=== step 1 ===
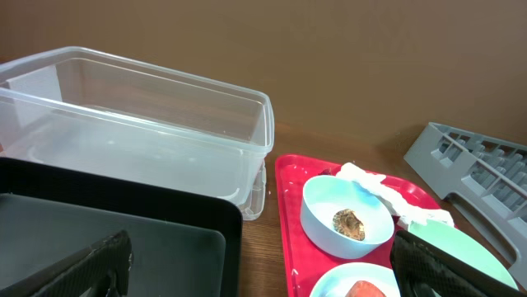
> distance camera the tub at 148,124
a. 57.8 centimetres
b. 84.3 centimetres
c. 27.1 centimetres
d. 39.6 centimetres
c
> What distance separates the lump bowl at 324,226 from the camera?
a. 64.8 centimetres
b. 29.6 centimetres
b
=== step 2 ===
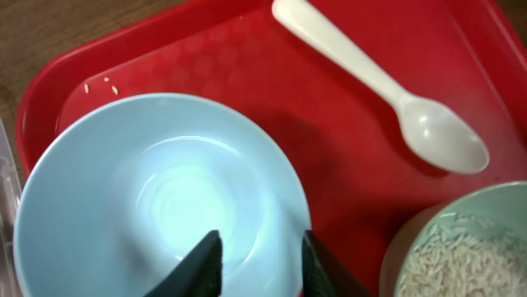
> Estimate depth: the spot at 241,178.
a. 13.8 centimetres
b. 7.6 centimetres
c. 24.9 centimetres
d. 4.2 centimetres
a
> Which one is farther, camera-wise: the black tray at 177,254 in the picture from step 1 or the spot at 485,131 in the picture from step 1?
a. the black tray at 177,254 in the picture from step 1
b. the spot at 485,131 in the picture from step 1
b
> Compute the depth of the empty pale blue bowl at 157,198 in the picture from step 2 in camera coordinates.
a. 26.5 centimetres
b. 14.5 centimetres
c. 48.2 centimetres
b
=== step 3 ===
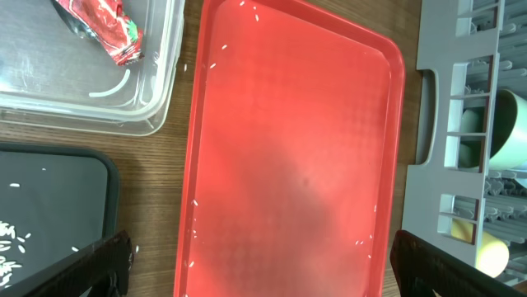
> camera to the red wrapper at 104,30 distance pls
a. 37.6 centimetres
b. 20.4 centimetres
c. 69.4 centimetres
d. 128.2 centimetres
b
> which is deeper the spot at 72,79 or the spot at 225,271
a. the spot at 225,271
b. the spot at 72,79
a
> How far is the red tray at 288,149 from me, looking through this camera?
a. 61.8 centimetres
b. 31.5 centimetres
b
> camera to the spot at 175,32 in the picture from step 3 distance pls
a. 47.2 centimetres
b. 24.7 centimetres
b
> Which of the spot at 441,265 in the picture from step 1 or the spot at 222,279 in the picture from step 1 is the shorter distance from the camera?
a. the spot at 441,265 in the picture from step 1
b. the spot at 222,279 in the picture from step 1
a
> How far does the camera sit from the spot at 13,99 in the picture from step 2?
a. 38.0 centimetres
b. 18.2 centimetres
b
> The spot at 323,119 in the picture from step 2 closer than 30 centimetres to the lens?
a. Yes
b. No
a
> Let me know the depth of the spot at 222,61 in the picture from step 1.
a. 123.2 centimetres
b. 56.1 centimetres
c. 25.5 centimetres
b
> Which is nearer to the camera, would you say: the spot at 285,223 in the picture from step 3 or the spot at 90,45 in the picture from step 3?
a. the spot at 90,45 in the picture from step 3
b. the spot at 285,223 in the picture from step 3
a
